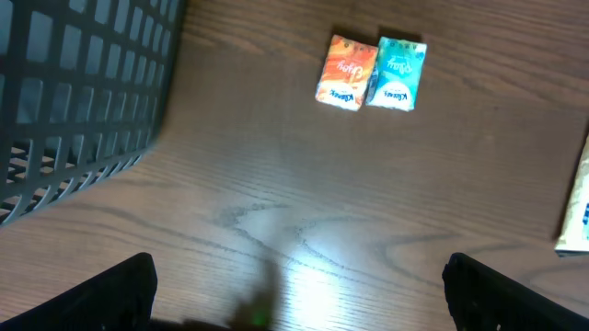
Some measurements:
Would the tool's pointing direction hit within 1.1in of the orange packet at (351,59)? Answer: no
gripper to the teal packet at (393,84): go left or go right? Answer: right
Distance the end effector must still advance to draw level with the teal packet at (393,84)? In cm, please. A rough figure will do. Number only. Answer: 26
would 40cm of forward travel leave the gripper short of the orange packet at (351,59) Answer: no
